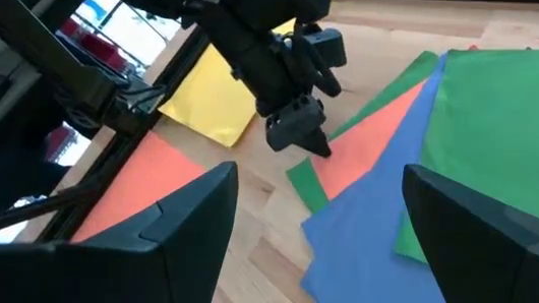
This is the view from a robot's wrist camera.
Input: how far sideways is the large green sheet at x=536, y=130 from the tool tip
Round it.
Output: About 0.21 meters to the right, I think.
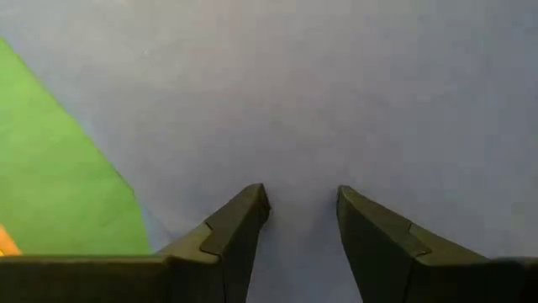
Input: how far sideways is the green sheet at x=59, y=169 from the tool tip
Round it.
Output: About 0.09 meters to the left, I think.
